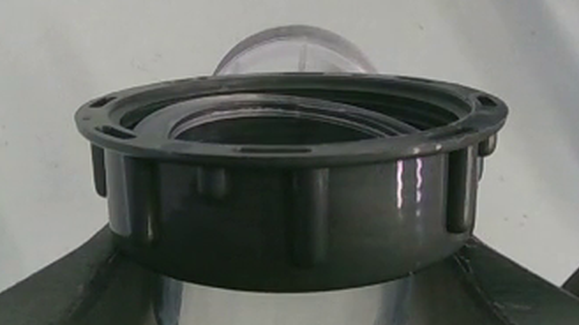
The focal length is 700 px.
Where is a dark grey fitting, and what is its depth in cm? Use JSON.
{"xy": [293, 182], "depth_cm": 9.2}
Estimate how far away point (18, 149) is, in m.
0.334
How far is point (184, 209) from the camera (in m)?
0.097
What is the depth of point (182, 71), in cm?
39.4
